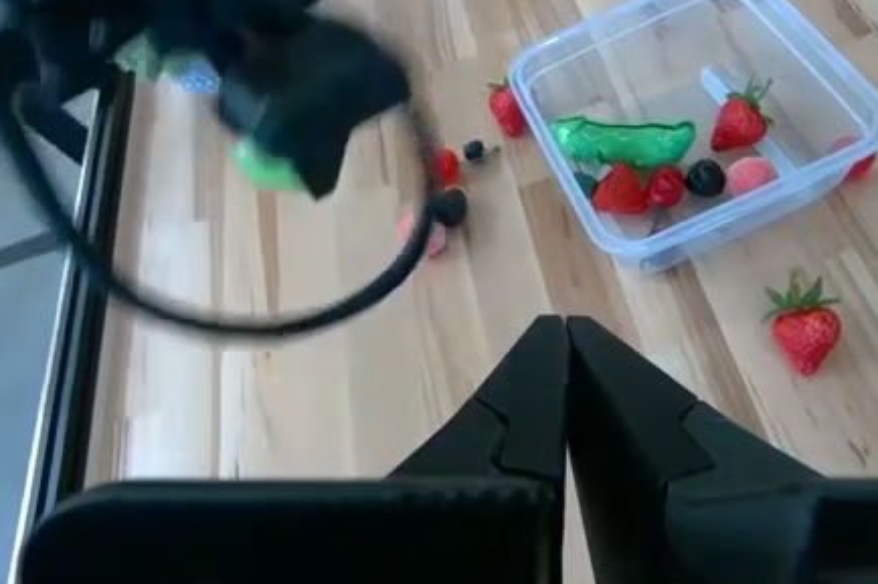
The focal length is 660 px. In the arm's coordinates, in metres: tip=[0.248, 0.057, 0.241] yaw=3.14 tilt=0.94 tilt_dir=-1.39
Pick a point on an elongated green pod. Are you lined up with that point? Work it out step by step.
Elongated green pod: pixel (626, 138)
Going straight down, the gripper lands at: (669, 545)
Gap right in the image ≈ 0.005 m (measured in the arm's xy plane; from this camera angle, the point appears left of the landing spot)
Gap up in the image ≈ 0.235 m
Image right, in the arm's axes = (cos(yaw), sin(yaw)) = (cos(3.14), sin(3.14)) = (-1.000, 0.002)
Image up, in the arm's axes = (-sin(yaw), cos(yaw)) = (-0.002, -1.000)
Move = gap right × image right + gap up × image up = 0.005 × (-1.000, 0.002) + 0.235 × (-0.002, -1.000) = (-0.005, -0.235) m
Goal = tip + move = (0.248, 0.057) + (-0.005, -0.235) = (0.243, -0.178) m
Distance to move = √((-0.005)² + (-0.235)²) = 0.235 m
Lined up (within 0.02 m)? 0.235 ≥ 0.02, so no
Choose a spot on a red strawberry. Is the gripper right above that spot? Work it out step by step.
Red strawberry: pixel (808, 326)
Going straight down, the gripper lands at: (669, 545)
Gap right in the image ≈ 0.082 m
Gap up in the image ≈ 0.093 m
Image right, in the arm's axes = (cos(yaw), sin(yaw)) = (cos(3.14), sin(3.14)) = (-1.000, 0.002)
Image up, in the arm's axes = (-sin(yaw), cos(yaw)) = (-0.002, -1.000)
Move = gap right × image right + gap up × image up = 0.082 × (-1.000, 0.002) + 0.093 × (-0.002, -1.000) = (-0.082, -0.093) m
Goal = tip + move = (0.248, 0.057) + (-0.082, -0.093) = (0.166, -0.036) m
Distance to move = √((-0.082)² + (-0.093)²) = 0.124 m
Lined up (within 0.02 m)? 0.124 ≥ 0.02, so no
